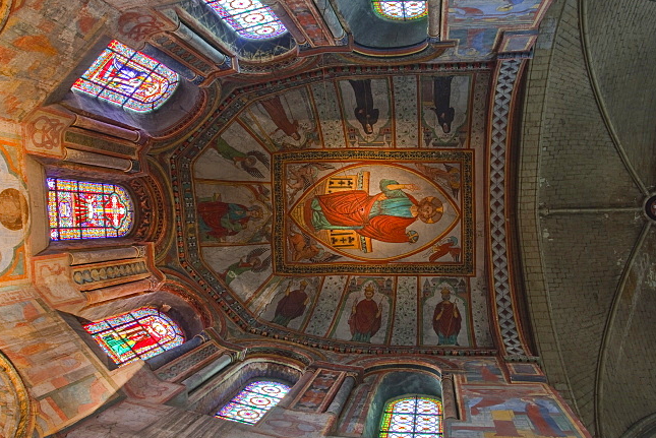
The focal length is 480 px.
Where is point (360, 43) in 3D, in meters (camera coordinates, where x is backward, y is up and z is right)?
(-8.99, 3.32, 0.64)

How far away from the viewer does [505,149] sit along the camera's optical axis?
10577mm

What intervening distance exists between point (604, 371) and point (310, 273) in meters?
7.06

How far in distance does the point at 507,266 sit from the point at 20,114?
991 cm

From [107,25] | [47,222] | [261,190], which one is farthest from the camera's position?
[261,190]

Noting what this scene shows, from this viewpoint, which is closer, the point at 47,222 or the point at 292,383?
the point at 47,222

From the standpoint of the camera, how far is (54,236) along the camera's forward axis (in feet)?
29.6

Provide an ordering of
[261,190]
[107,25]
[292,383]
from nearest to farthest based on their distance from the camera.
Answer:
[107,25] → [292,383] → [261,190]

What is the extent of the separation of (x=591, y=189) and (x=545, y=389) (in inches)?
190

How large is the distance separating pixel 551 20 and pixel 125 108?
858 centimetres

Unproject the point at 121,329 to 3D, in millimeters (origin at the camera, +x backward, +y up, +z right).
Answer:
(-9790, -2215, -4083)

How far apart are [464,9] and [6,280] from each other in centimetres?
825

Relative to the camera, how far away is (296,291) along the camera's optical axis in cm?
1226

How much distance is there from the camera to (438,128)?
1120cm

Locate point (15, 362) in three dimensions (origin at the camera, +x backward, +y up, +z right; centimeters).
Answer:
(-697, -201, -435)

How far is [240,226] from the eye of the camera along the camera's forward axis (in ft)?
40.4

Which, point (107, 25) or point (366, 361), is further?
point (366, 361)

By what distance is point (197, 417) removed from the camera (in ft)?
25.4

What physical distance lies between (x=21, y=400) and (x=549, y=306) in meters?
9.62

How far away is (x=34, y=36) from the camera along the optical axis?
6.80 meters

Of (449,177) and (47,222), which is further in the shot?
(449,177)

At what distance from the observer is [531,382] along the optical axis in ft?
29.0

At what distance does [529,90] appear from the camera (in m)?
9.64
